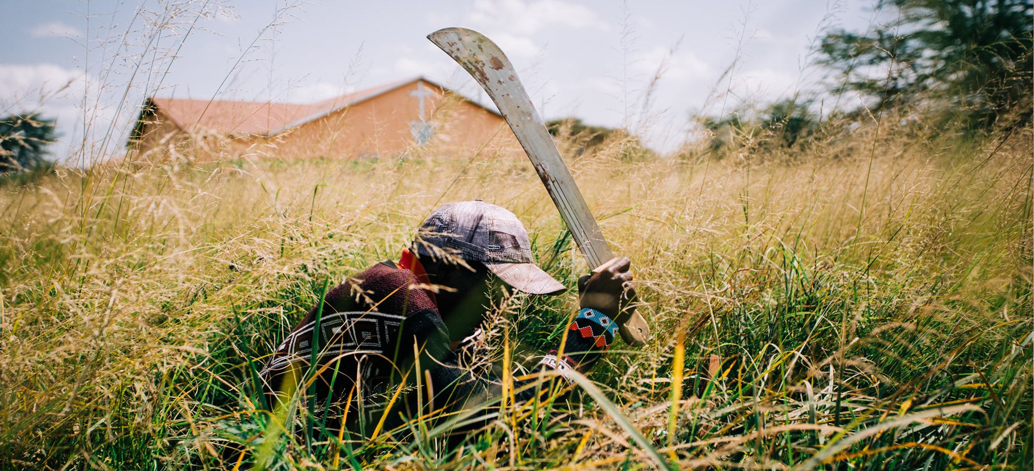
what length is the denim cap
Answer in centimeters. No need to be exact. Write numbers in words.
Twenty-six centimetres

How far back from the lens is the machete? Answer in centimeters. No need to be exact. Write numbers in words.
Ninety-one centimetres

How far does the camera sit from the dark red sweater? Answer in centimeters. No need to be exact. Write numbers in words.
Eighty-one centimetres

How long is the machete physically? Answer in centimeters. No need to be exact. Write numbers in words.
Sixty-four centimetres

